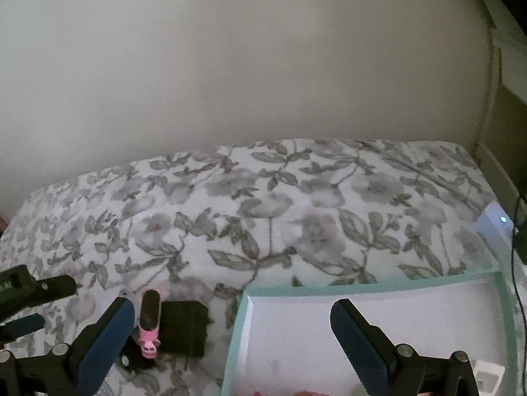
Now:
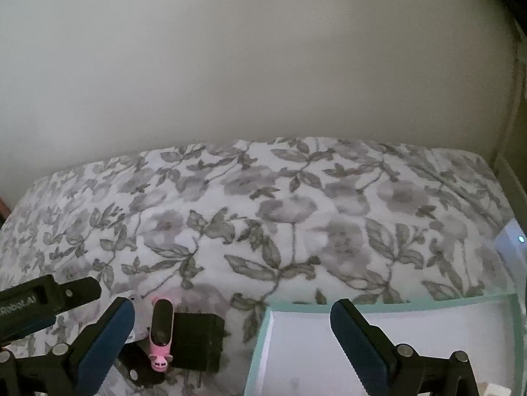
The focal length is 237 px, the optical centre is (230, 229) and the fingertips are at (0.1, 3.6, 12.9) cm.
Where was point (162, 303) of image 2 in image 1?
[150, 293]
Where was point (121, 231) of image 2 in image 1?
[114, 235]
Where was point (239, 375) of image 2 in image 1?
[223, 359]
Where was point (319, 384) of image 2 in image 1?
[298, 364]
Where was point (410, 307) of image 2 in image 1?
[385, 287]
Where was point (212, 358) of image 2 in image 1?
[196, 342]
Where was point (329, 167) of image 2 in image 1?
[306, 165]
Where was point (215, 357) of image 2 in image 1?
[199, 341]
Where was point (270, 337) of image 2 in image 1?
[250, 322]
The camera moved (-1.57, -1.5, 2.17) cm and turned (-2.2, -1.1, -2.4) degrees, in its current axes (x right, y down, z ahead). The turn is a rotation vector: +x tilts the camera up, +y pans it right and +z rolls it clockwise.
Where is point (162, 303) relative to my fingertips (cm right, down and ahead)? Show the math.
Same point in image 1: (150, 293)
Lens distortion: small
Corrected for the turn = (150, 293) rotated by (2.2, 1.1, 2.4) degrees = (153, 280)
Disparity in y = 280 - 303 = -23 px
Pixels from centre = 280 - 229 = 51 px
Depth = (focal length · move down - pixels from centre · move ahead) / disparity = (237 · (-1.5) - 51 · 2.17) / (-23) = (-355.5 - 110.67) / (-23) = -466.17 / (-23) = 20.3 cm
Right of the camera ≈ -6.2 cm
Down from the camera ≈ 6.8 cm
Offset = (right, down, depth) - fingertips = (-6.2, 6.8, 20.3) - (0.1, 3.6, 12.9) = (-6.3, 3.2, 7.4) cm
Between the fingers? no
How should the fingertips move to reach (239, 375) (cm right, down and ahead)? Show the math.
Same point in image 1: (223, 359)
Lens distortion: too large to triangulate
Depth by eye ≈ 17.7 cm
Right of the camera ≈ 0.8 cm
Down from the camera ≈ 12.6 cm
Offset = (right, down, depth) - fingertips = (0.8, 12.6, 17.7) - (0.1, 3.6, 12.9) = (0.7, 9.0, 4.8) cm
Between the fingers? no
